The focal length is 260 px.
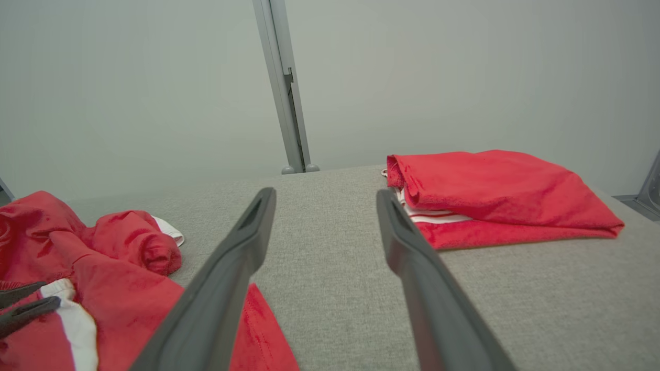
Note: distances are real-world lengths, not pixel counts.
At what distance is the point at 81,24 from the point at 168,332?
0.855 m

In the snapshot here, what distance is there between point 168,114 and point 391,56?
58.7 cm

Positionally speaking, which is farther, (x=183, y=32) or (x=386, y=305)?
(x=183, y=32)

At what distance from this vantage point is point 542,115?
0.646 m

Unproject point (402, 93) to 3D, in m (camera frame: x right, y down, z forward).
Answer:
(0.179, -0.229, 0.631)

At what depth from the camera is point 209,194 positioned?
1.303ft

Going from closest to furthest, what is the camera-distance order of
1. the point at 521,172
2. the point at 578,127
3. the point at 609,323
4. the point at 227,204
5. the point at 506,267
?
1. the point at 609,323
2. the point at 506,267
3. the point at 521,172
4. the point at 227,204
5. the point at 578,127

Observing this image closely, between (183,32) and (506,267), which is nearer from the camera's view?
(506,267)

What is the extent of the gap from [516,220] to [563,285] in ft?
0.217

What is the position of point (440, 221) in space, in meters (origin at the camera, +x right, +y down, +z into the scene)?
(0.108, 0.035, 0.251)

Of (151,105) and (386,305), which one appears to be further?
(151,105)

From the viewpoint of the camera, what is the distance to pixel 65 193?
0.807 metres

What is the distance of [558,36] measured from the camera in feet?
1.818

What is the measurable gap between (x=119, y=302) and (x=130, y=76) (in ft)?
2.162

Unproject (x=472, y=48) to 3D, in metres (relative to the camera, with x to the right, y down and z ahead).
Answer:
(0.326, -0.314, 0.577)

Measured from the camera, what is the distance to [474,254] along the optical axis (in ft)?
0.753

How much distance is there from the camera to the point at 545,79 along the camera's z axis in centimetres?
60.1

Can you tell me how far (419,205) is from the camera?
0.796 ft

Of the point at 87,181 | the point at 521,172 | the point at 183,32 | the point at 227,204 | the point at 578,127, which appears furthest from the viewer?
the point at 87,181

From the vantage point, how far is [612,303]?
175mm

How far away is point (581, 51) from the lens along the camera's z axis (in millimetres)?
565

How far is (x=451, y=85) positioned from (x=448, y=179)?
0.440 m

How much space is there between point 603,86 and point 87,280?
101.5 cm
